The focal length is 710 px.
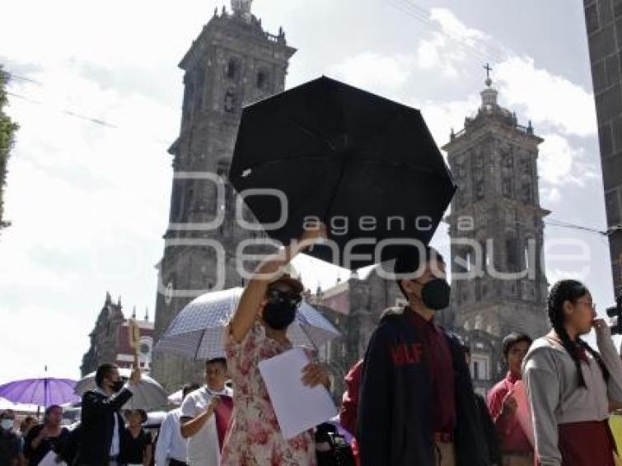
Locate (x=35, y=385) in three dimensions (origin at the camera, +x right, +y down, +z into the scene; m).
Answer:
(-4.25, 2.36, 11.05)

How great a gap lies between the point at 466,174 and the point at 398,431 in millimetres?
42518

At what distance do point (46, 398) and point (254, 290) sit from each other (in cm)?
896

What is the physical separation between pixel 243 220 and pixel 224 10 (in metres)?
10.9

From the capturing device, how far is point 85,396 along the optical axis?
5862 mm

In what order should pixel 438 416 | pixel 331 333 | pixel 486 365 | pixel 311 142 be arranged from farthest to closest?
1. pixel 486 365
2. pixel 331 333
3. pixel 311 142
4. pixel 438 416

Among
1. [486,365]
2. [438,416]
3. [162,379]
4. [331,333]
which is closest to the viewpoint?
[438,416]

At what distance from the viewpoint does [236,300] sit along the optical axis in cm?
592

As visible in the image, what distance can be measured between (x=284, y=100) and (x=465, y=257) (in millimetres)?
40571

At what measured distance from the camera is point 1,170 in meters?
9.70

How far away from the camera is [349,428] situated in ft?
12.2

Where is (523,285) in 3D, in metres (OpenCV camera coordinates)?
(12.23, 3.01, 40.72)

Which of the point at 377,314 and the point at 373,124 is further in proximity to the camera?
the point at 377,314

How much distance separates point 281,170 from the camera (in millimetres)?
3947

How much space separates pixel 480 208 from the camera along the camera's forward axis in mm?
42325

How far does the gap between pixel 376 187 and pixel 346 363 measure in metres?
31.5

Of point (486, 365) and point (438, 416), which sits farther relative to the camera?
point (486, 365)

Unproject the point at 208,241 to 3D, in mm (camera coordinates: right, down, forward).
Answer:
(-4605, 386, 31932)

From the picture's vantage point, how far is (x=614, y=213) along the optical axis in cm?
1266

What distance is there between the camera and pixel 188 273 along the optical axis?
3090cm

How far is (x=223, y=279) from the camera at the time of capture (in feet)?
103

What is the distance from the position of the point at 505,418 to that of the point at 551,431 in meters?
1.25

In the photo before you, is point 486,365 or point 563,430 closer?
point 563,430
